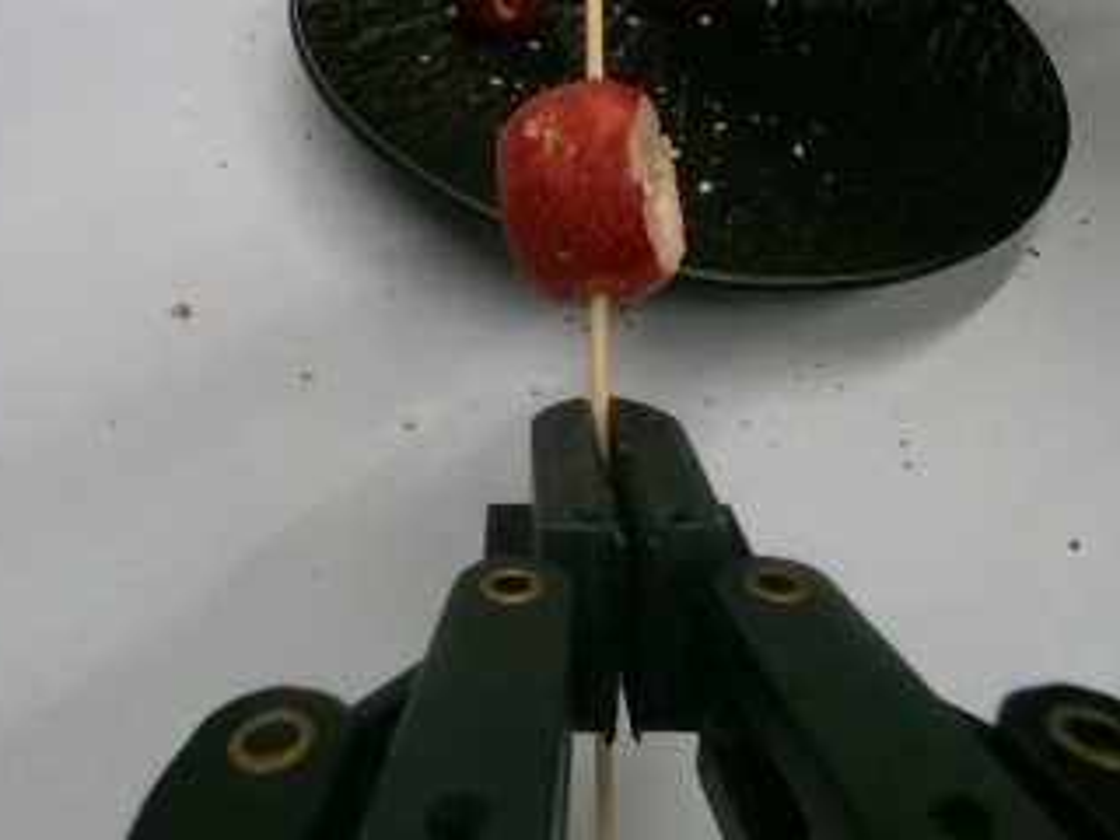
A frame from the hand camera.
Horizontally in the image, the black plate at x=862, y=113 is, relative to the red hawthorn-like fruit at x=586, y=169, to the right.
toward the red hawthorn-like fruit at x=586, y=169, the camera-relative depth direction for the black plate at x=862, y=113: closer
